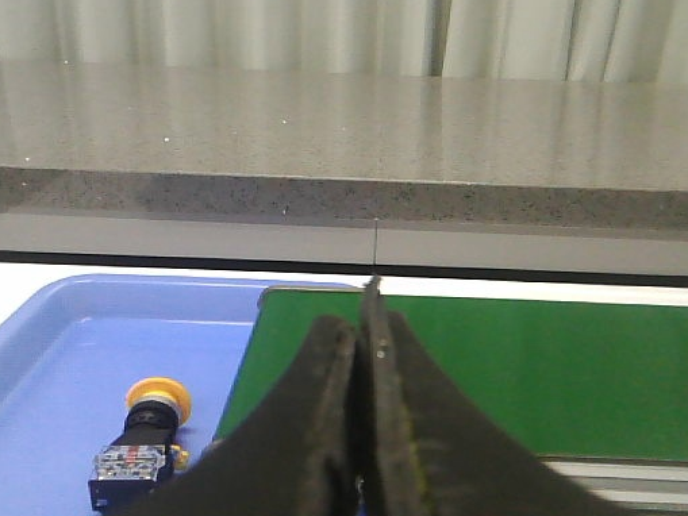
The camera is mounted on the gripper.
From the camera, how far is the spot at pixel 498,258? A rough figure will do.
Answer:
Its depth is about 62 cm.
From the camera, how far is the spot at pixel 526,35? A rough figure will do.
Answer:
Its depth is about 108 cm.
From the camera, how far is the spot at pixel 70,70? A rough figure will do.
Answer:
Its depth is about 112 cm.
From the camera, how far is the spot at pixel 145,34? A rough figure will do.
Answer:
Its depth is about 114 cm.
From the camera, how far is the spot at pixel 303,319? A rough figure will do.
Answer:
Its depth is about 42 cm.
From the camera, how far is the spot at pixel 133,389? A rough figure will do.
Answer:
Its depth is about 41 cm.
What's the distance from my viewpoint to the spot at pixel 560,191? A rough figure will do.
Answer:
The spot at pixel 560,191 sits about 58 cm away.
